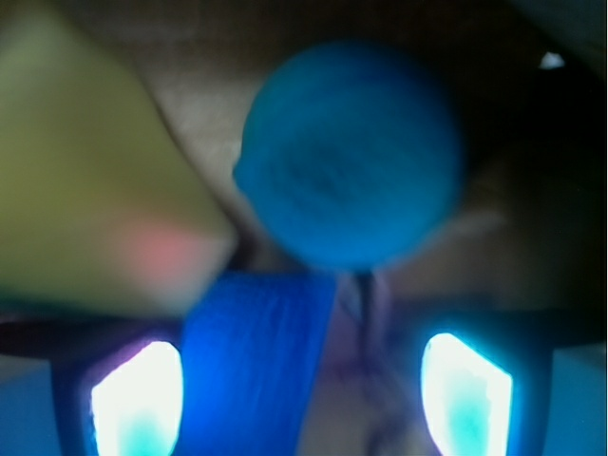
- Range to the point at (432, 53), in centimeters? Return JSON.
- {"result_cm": 8.9}
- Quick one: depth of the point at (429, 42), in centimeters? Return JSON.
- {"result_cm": 8.9}
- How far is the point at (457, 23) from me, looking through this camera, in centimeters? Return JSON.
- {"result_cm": 9.0}
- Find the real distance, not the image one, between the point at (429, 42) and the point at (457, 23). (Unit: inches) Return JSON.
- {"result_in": 0.5}
